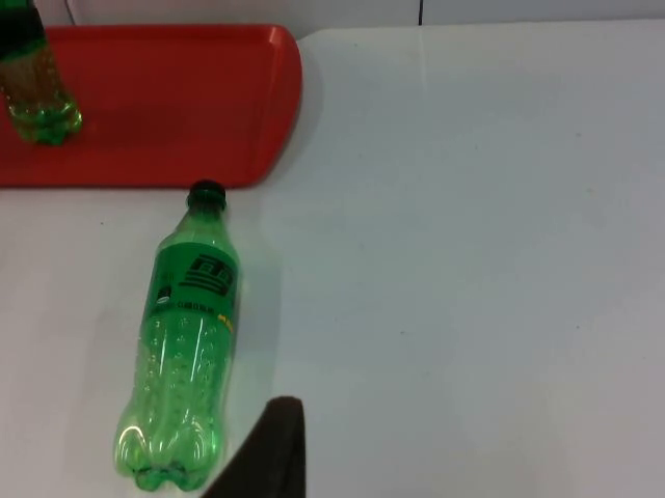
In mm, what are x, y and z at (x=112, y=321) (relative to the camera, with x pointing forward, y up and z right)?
(483, -41, -166)

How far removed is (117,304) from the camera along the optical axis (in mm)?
493

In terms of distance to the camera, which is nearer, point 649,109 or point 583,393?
point 583,393

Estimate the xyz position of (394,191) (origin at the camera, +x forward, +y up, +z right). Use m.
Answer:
(0.565, 0.068, 0.056)

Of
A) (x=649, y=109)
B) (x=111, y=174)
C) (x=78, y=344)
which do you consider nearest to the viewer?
(x=78, y=344)

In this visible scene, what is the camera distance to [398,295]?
49.0cm

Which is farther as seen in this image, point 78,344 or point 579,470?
point 78,344

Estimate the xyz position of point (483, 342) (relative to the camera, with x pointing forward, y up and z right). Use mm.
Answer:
(461, -55, 111)

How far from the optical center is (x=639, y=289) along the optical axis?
486mm

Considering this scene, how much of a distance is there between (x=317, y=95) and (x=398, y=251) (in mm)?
228

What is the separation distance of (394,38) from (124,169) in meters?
0.343

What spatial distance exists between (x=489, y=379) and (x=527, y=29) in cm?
46.5

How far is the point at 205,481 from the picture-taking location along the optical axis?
39.8 cm

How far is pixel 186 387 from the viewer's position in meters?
0.391

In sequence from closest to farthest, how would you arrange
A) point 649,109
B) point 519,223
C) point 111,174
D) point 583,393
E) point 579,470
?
point 579,470
point 583,393
point 519,223
point 111,174
point 649,109

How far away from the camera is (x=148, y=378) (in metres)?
0.395

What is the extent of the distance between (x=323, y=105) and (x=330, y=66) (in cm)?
6.9

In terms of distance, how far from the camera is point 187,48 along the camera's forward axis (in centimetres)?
71.4

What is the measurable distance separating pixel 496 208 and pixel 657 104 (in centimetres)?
22.7

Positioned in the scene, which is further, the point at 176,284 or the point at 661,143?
the point at 661,143

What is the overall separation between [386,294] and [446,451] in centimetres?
13.2

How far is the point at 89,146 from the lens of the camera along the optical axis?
0.607 meters

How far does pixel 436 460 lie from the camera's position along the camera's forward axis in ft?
1.332
